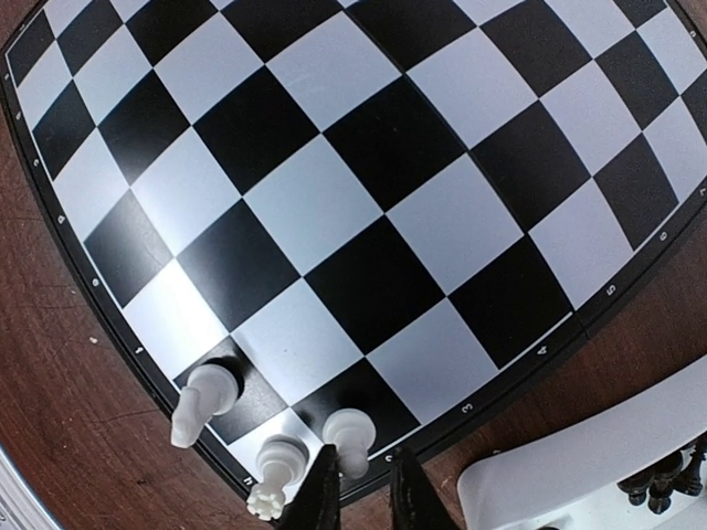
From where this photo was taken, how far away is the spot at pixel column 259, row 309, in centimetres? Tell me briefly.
Somewhere near 11.5cm.

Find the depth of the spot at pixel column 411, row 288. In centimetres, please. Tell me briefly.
Around 11.3cm.

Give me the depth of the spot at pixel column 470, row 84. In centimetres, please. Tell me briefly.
The depth is 10.6cm.

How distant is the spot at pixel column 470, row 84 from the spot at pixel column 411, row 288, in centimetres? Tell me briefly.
Close to 6.7cm.

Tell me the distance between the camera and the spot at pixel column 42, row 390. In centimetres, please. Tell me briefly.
14.3cm.

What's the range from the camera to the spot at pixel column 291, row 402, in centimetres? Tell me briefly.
I'd say 11.8cm.

